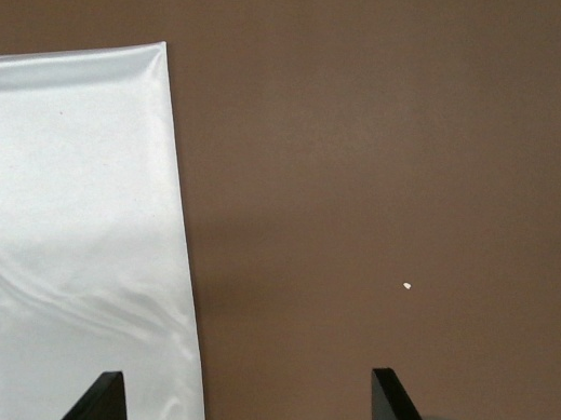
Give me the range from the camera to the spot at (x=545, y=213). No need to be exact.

58 centimetres

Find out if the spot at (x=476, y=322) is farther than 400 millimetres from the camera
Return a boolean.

true

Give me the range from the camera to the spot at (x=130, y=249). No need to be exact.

57 centimetres

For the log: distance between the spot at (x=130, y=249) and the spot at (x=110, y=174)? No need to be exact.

11 centimetres

